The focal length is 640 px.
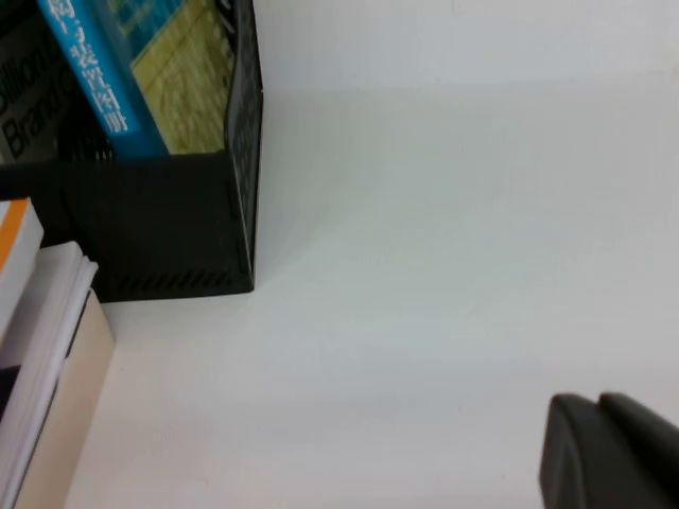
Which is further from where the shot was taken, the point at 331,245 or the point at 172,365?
the point at 331,245

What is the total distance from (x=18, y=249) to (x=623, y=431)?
25.9cm

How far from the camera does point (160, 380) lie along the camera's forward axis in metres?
0.329

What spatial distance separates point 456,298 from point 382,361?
0.064 meters

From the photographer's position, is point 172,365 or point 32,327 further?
point 172,365

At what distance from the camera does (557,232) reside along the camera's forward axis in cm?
41.0

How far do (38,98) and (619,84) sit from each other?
461 mm

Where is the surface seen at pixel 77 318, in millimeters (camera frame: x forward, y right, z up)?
(310, -124, -24)

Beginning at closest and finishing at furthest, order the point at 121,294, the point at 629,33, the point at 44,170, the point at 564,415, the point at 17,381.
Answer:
the point at 564,415 → the point at 17,381 → the point at 44,170 → the point at 121,294 → the point at 629,33

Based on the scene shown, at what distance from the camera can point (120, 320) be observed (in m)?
0.361

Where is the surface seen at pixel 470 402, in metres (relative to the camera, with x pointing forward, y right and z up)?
(0.314, 0.065, -0.065)

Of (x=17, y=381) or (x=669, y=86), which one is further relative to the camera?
(x=669, y=86)

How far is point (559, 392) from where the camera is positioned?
0.316m

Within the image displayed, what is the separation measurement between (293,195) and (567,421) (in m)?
0.360

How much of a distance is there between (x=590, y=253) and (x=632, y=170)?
0.349 feet

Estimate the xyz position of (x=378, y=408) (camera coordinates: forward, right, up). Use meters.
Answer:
(0.312, 0.020, -0.068)

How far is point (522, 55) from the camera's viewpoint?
554 millimetres

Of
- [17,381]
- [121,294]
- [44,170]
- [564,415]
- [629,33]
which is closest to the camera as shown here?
[564,415]

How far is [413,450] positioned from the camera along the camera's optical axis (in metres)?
0.295

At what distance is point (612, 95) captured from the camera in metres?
0.544

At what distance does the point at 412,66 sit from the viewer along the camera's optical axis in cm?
56.0

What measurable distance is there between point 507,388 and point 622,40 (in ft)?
1.218

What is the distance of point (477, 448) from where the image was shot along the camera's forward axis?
294 millimetres
